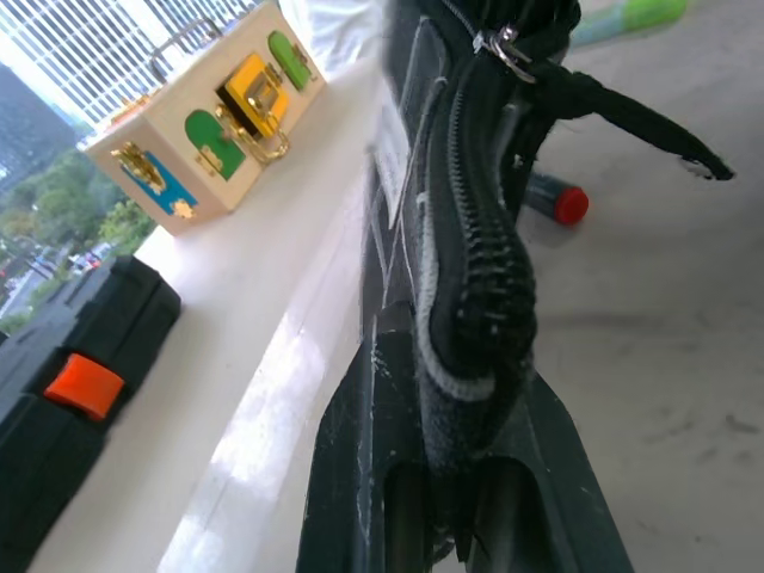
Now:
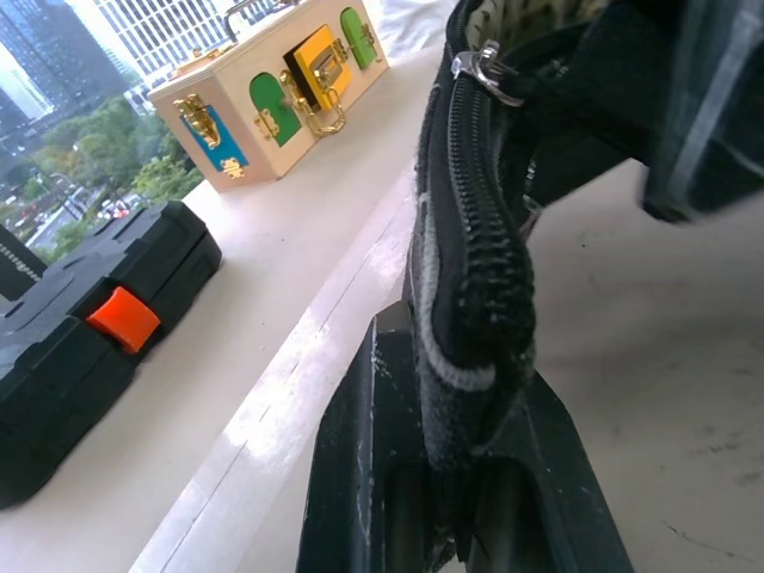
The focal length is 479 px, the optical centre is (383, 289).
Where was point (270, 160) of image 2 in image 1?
[219, 196]
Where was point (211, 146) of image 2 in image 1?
[157, 191]
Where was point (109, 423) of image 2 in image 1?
[84, 496]
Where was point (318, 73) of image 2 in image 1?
[253, 101]
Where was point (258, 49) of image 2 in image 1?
[187, 88]
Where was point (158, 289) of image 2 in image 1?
[116, 348]
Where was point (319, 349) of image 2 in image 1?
[284, 385]
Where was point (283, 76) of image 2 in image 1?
[218, 111]
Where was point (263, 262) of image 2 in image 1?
[222, 301]
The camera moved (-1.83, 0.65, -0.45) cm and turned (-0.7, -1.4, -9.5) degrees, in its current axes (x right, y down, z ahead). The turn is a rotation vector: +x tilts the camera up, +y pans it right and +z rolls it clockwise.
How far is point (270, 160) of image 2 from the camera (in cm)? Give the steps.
In image 1: (219, 196)
Lens distortion: small
With the camera's turn undone = (219, 196) rotated by (0.7, 1.4, 9.5) degrees = (249, 166)
Parallax in x = 249 − 270 = -21 px
Pixels from centre = 249 − 383 = -134 px
Depth = (focal length × move right − pixels from centre × move ahead) / parallax = (479 × (-1.83) − (-134) × (-0.45)) / (-21) = (-876.57 − 60.3) / (-21) = -936.87 / (-21) = 44.6 cm
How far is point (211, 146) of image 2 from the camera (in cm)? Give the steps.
In image 1: (157, 191)
Lens distortion: small
With the camera's turn undone = (157, 191) rotated by (0.7, 1.4, 9.5) degrees = (190, 151)
Parallax in x = 190 − 211 = -21 px
Pixels from centre = 190 − 383 = -193 px
Depth = (focal length × move right − pixels from centre × move ahead) / parallax = (479 × (-1.83) − (-193) × (-0.45)) / (-21) = (-876.57 − 86.85) / (-21) = -963.42 / (-21) = 45.9 cm
